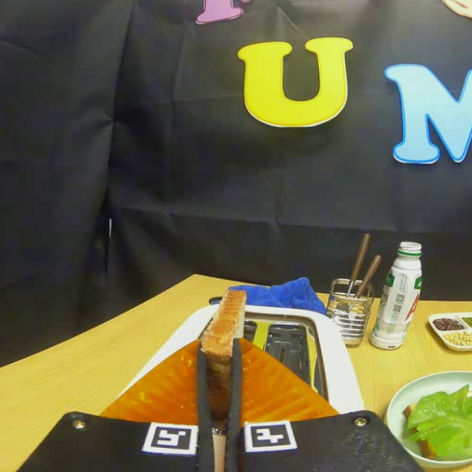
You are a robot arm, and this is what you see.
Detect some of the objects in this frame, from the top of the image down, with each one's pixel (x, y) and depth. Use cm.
1. yellow letter U: [265, 100]; 74.1 cm
2. white bottle: [402, 289]; 39.6 cm
3. blue cloth: [298, 294]; 50.5 cm
4. metal utensil holder: [351, 313]; 44.7 cm

